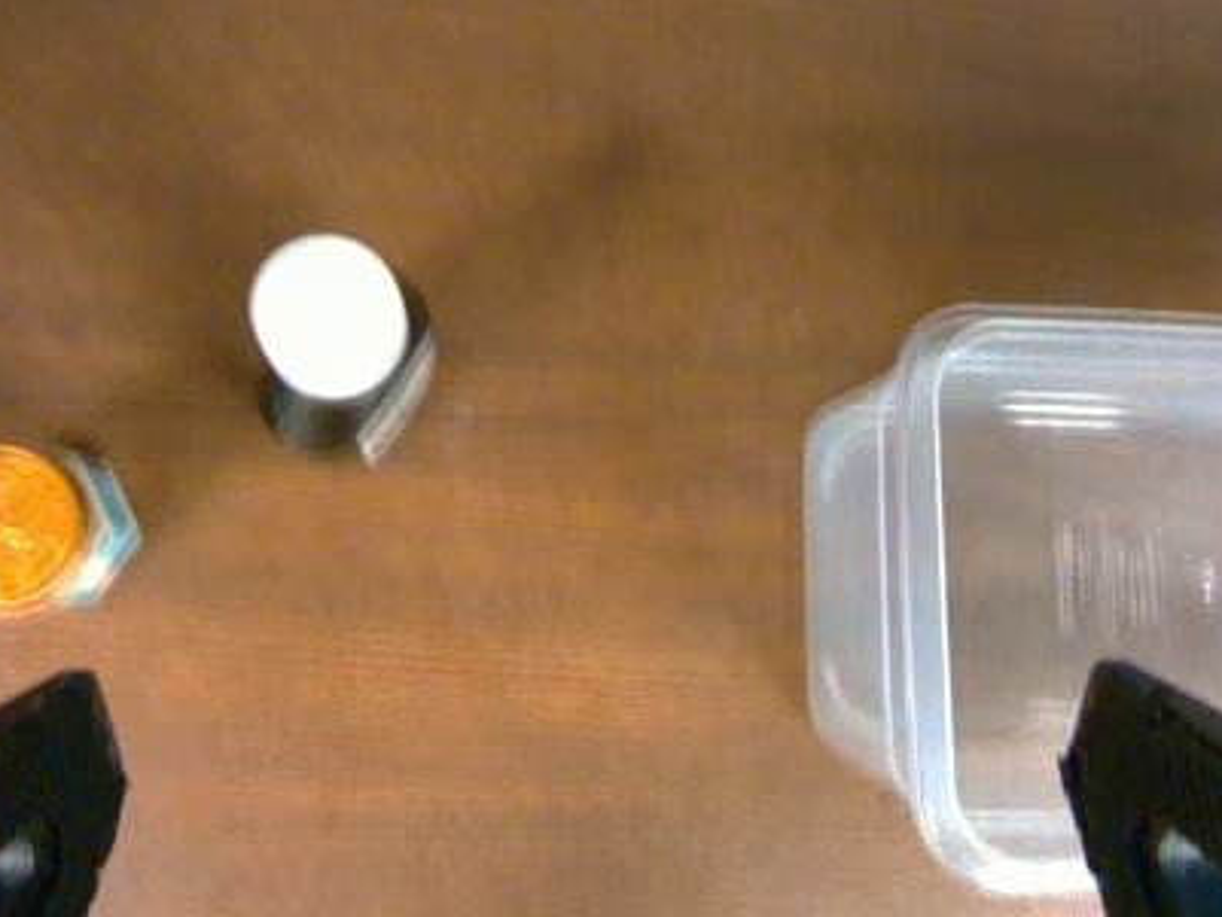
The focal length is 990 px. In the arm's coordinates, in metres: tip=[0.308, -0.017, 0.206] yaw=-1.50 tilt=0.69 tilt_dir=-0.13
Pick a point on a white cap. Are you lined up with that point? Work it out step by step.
White cap: at (327, 297)
Going straight down, the gripper lands at: (485, 634)
Offset right in the picture ≈ -0.040 m
Offset up in the picture ≈ 0.071 m
Picture right, in the arm's axes = (cos(yaw), sin(yaw)) = (cos(-1.50), sin(-1.50)) = (0.071, -0.997)
Picture up, in the arm's axes = (-sin(yaw), cos(yaw)) = (0.997, 0.071)
Move = offset right · picture right + offset up · picture up = -0.040 · (0.071, -0.997) + 0.071 · (0.997, 0.071) = (0.068, 0.045) m
Goal = tip + move = (0.308, -0.017) + (0.068, 0.045) = (0.376, 0.028) m
Length of the move = √(0.068² + 0.045²) = 0.082 m
Lined up (within 0.02 m)? 0.082 ≥ 0.02, so no
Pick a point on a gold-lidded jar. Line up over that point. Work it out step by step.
Gold-lidded jar: at (1, 507)
Going straight down, the gripper lands at: (485, 634)
Offset right in the picture ≈ -0.121 m
Offset up in the picture ≈ 0.032 m
Picture right, in the arm's axes = (cos(yaw), sin(yaw)) = (cos(-1.50), sin(-1.50)) = (0.071, -0.997)
Picture up, in the arm's axes = (-sin(yaw), cos(yaw)) = (0.997, 0.071)
Move = offset right · picture right + offset up · picture up = -0.121 · (0.071, -0.997) + 0.032 · (0.997, 0.071) = (0.023, 0.123) m
Goal = tip + move = (0.308, -0.017) + (0.023, 0.123) = (0.331, 0.106) m
Length of the move = √(0.023² + 0.123²) = 0.125 m
Lined up before moving (within 0.02 m)? 0.125 ≥ 0.02, so no
